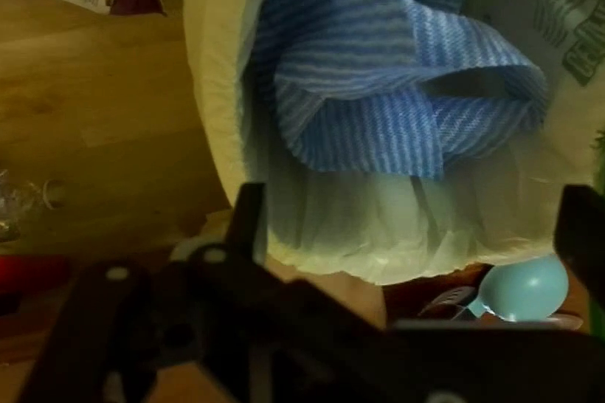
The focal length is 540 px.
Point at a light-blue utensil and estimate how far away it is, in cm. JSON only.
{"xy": [524, 289], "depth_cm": 42.2}
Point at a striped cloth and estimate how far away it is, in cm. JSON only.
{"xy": [348, 45], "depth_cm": 23.0}
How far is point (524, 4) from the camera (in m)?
0.272
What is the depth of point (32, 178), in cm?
50.4
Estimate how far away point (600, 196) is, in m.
0.144
